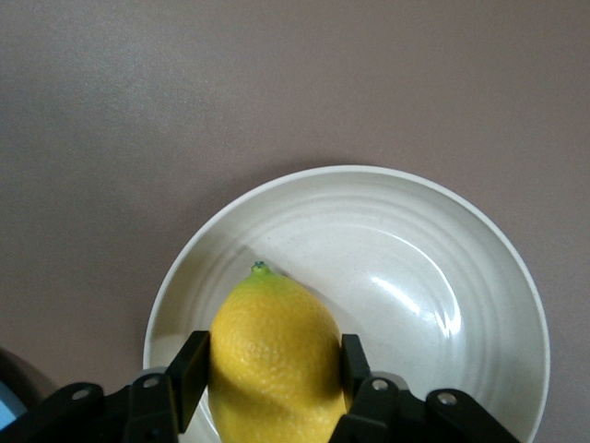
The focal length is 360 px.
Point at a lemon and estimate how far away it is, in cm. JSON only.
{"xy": [275, 354], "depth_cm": 13.6}
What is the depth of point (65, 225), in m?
0.188
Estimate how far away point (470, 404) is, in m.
0.104
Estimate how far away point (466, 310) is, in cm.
18.8
